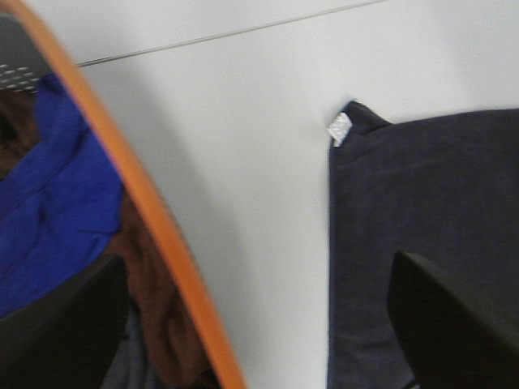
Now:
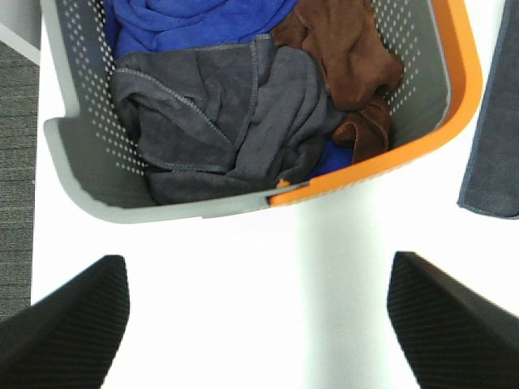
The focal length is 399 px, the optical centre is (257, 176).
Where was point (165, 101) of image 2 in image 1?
out of view
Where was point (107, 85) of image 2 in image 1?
out of view
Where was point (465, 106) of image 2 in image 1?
out of view
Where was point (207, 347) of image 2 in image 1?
out of view
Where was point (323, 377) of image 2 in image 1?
out of view
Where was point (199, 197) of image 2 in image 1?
out of view
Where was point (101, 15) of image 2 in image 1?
out of view
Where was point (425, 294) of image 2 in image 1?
on the gripper
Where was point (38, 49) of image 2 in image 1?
out of view
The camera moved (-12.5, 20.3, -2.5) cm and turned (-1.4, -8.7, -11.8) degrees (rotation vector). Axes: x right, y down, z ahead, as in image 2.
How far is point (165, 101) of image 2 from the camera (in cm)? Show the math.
In image 1: out of view, so can't triangulate
Depth ≈ 36.6 cm
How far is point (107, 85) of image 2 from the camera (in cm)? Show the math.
In image 1: out of view, so can't triangulate
Depth ≈ 35.5 cm
